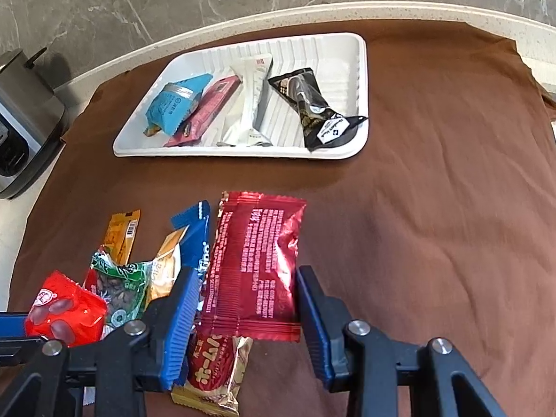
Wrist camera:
> Check this for me: is the dark red packet at (x=250, y=300) narrower than 1.5 cm?
(a) No
(b) Yes
(a) No
> To get the brown cloth at (x=446, y=230) to the rice cooker at (x=4, y=125), which way does it have to go in the frame: down or up?
(a) down
(b) up
(b) up
> Toward which side of the frame must the brown cloth at (x=446, y=230) be moved to get to the rice cooker at (x=4, y=125)? Choose left or right.
(a) left
(b) right
(a) left
> Seen from the wrist camera, is moving the white tray at (x=336, y=58) toward the brown cloth at (x=446, y=230) a move to the right or to the left?
(a) right
(b) left
(a) right
